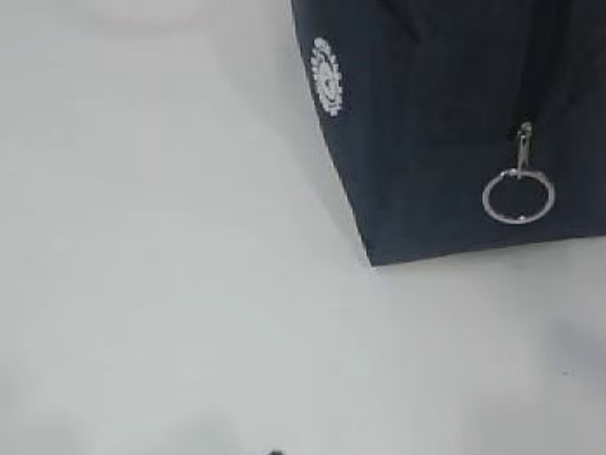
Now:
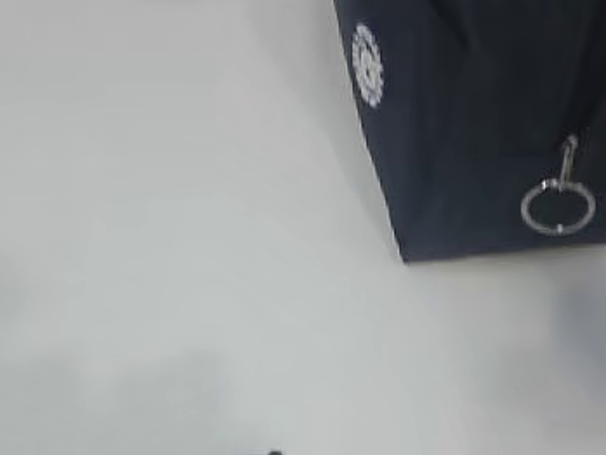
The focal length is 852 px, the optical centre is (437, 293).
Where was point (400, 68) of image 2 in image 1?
[357, 73]
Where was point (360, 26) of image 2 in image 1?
[317, 40]
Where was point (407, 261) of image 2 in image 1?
[374, 264]
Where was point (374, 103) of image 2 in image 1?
[334, 112]
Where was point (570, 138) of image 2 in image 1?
[524, 126]
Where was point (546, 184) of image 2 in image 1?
[504, 174]
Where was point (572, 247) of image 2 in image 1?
[537, 243]
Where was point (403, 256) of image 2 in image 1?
[371, 259]
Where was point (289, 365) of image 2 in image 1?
[261, 370]
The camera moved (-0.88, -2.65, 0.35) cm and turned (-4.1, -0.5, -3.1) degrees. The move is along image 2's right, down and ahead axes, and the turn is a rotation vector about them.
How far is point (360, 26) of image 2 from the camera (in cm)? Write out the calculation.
Same point in image 1: (317, 40)
Lens distortion: small
Without the rotation = (317, 40) rotated by (4.1, 0.5, 3.1) degrees = (338, -34)
Parallax in y = -34 - 26 = -60 px
Pixels from centre = -34 - 293 = -327 px
Depth = (focal length × move down - pixels from centre × move ahead) / parallax = (852 × (-2.65) - (-327) × 0.35) / (-60) = (-2257.8 - (-114.45)) / (-60) = -2143.35 / (-60) = 35.7 cm
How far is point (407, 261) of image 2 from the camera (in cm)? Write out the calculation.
Same point in image 1: (374, 264)
Lens distortion: small
Without the rotation = (374, 264) rotated by (4.1, 0.5, 3.1) degrees = (384, 200)
Parallax in y = 200 - 261 = -61 px
Pixels from centre = 200 - 293 = -93 px
Depth = (focal length × move down - pixels from centre × move ahead) / parallax = (852 × (-2.65) - (-93) × 0.35) / (-61) = (-2257.8 - (-32.55)) / (-61) = -2225.25 / (-61) = 36.5 cm
